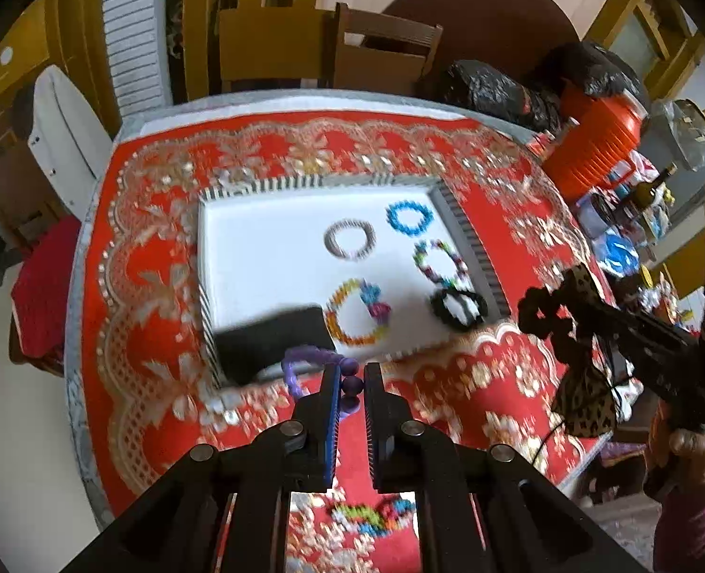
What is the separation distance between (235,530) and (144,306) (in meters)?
0.30

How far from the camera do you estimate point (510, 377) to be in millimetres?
319

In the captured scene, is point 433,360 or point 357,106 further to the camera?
point 357,106

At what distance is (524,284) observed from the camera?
398 mm

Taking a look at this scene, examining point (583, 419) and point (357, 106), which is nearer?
point (583, 419)

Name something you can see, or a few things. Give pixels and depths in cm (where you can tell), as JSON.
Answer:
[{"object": "silver bracelet", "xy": [351, 240]}, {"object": "colourful bracelet", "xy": [372, 516]}, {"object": "white tray", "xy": [268, 244], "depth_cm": 32.1}, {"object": "purple bead bracelet", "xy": [301, 363]}]

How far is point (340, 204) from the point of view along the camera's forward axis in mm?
372

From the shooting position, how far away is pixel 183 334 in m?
0.26

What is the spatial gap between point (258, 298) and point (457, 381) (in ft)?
0.78

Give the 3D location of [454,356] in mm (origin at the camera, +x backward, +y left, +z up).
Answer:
(-315, -119, -80)

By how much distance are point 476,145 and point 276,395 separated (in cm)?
62.6

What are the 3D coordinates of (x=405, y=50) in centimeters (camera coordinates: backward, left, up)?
(-80.6, -19.6, 88.3)

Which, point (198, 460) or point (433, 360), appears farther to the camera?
point (433, 360)

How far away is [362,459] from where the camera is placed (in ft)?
0.80

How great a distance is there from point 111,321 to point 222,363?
154 millimetres

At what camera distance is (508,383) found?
12.37 inches

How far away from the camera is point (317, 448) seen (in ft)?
0.24

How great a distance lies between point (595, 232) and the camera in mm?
470
